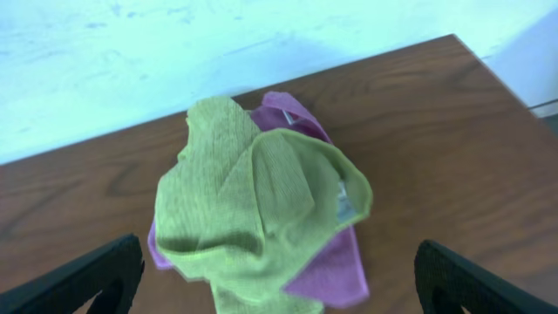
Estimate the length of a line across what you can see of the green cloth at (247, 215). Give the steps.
Physical size ≈ 16.9 cm
Edge pixels: (163, 177), (320, 249)
Apparent size = √((320 − 163)² + (249 − 177)²) = 173 px
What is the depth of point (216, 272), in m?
0.24
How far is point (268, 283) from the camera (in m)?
0.26
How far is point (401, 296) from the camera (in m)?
0.28
